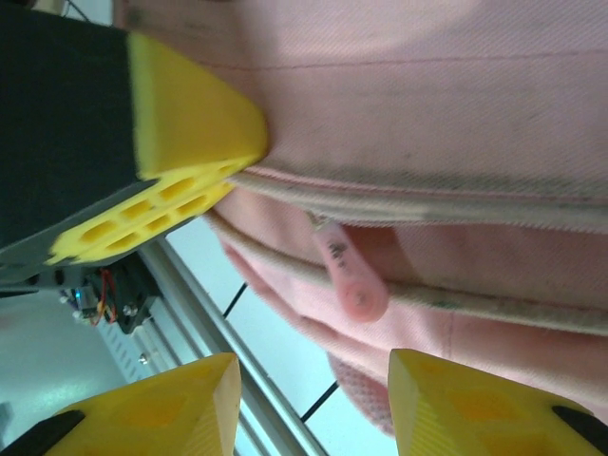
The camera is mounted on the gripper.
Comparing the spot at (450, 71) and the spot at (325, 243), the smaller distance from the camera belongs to the spot at (450, 71).
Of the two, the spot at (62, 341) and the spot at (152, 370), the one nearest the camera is the spot at (152, 370).
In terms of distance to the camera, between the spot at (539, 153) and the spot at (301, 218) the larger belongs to the spot at (301, 218).
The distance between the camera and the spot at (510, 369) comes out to 10.2cm.
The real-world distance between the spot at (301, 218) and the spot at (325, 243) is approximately 1.4cm.
